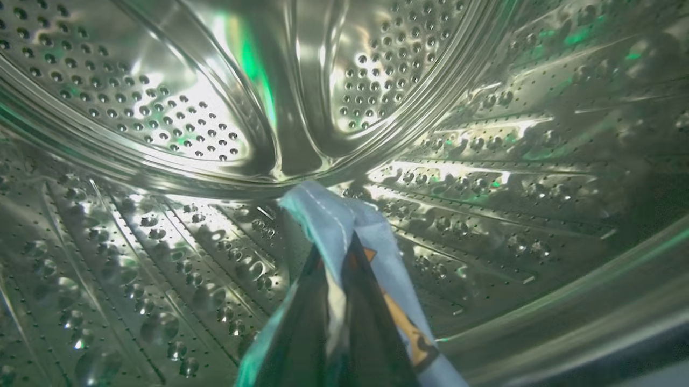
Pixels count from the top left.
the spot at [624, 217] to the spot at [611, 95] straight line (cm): 8.5
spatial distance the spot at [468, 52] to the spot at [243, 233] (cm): 32.3
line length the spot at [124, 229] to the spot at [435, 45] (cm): 37.8
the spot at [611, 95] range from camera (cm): 17.5
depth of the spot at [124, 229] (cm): 25.8
